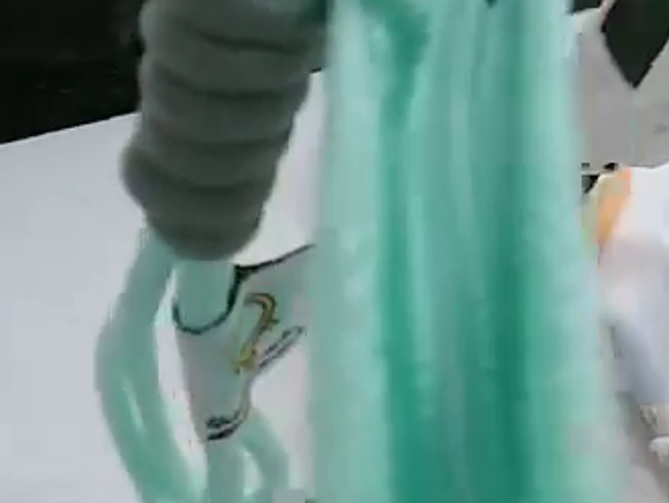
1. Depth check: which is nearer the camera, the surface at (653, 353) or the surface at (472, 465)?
The surface at (472, 465).
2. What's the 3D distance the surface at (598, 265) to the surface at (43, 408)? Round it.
0.22 m.
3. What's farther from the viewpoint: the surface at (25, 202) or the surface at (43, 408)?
The surface at (25, 202).
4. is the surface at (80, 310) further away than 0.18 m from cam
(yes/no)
Yes.
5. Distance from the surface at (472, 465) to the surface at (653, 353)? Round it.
0.27 m.
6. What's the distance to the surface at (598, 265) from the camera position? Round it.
0.38 m.
